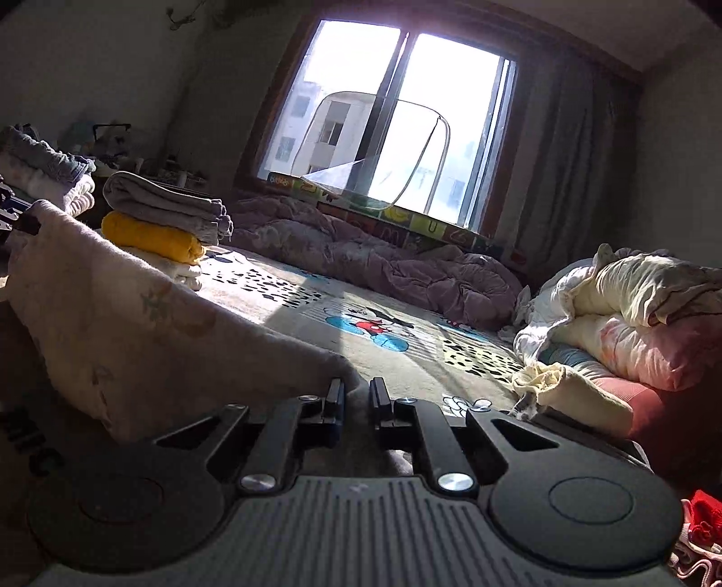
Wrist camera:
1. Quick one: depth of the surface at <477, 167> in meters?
About 1.70 meters
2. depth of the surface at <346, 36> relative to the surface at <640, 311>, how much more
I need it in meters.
About 1.23 meters
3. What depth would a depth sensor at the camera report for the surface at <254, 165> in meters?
About 1.83 meters
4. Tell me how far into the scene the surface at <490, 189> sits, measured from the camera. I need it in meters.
About 1.63 meters
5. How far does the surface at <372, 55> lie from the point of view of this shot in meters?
About 1.69 meters
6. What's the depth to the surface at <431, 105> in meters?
About 1.68 meters
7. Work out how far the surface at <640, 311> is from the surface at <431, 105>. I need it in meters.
About 1.69 meters
